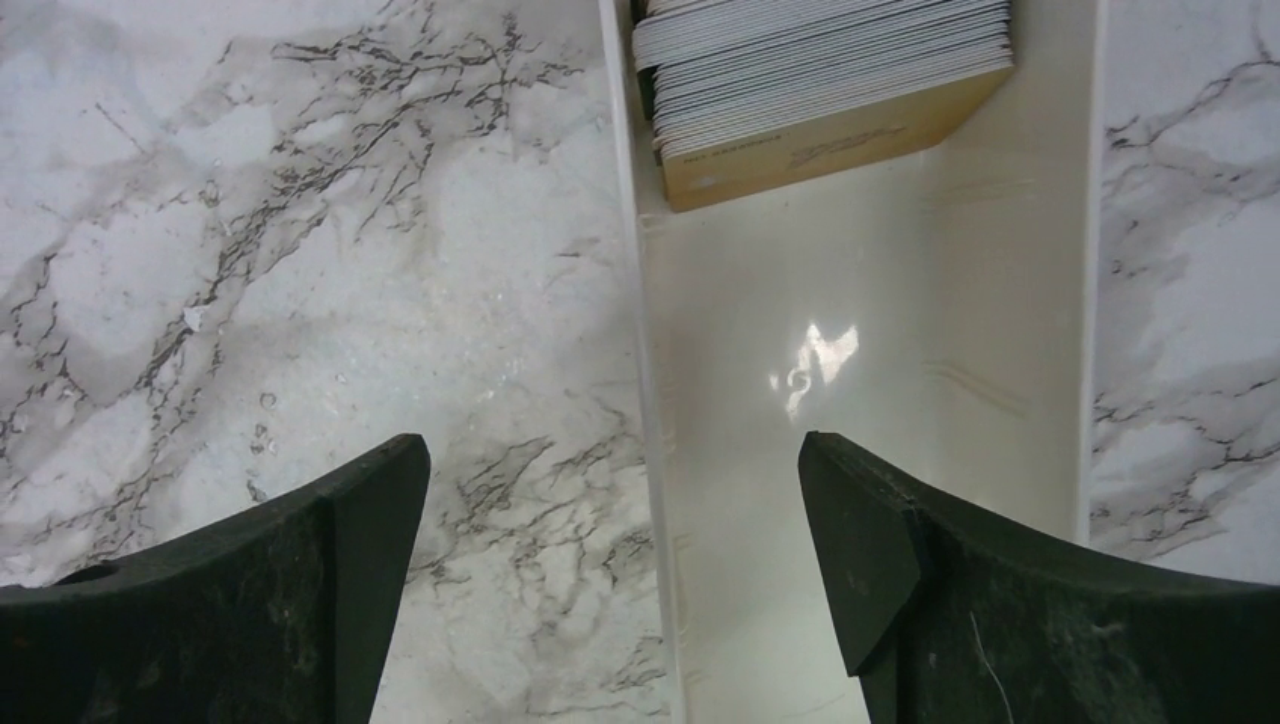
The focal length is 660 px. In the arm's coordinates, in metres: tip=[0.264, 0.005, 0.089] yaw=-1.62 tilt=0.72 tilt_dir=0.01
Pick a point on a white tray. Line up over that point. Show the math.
White tray: at (864, 300)
Going straight down, the gripper lands at: (635, 385)
Error right in the image: about 0.076 m
Error up in the image: about 0.029 m
Image right, in the arm's axes = (cos(yaw), sin(yaw)) = (cos(-1.62), sin(-1.62)) = (-0.049, -0.999)
Image up, in the arm's axes = (-sin(yaw), cos(yaw)) = (0.999, -0.049)
Move = error right * image right + error up * image up = 0.076 * (-0.049, -0.999) + 0.029 * (0.999, -0.049) = (0.025, -0.077) m
Target = tip + move = (0.264, 0.005) + (0.025, -0.077) = (0.289, -0.072) m
Distance to move = sqrt(0.025^2 + (-0.077)^2) = 0.081 m
Lined up to begin with (within 0.02 m)? 0.081 >= 0.02, so no
